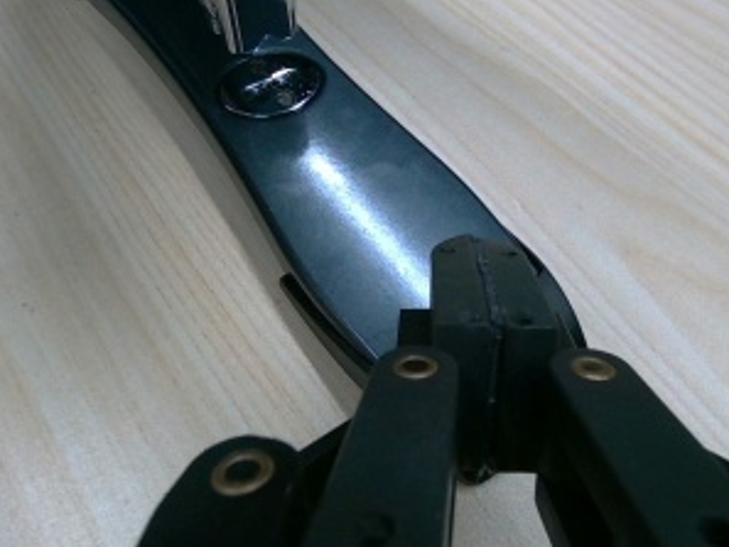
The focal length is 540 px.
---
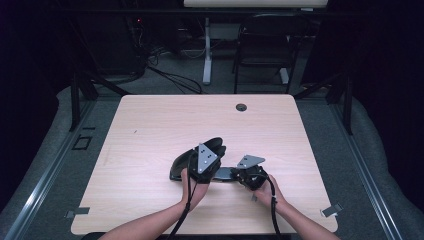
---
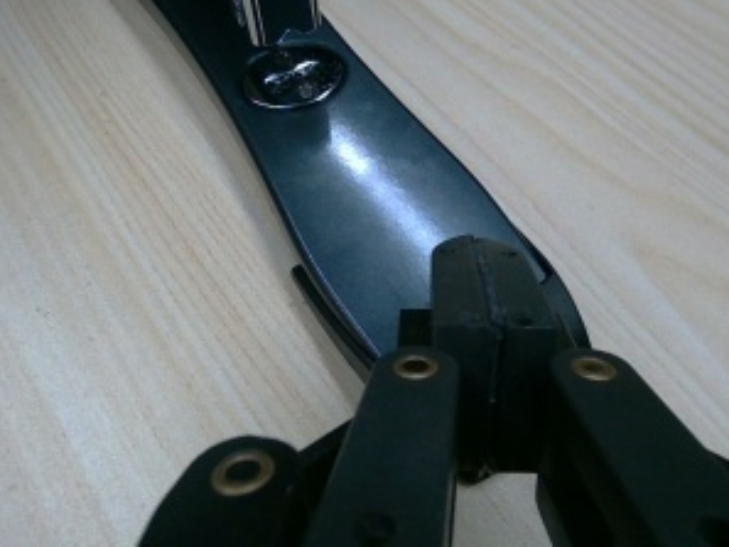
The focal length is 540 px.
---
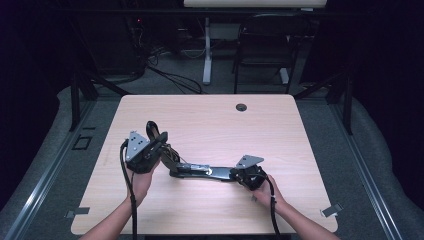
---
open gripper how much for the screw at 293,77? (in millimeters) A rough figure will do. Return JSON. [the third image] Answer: {"result_mm": 27}
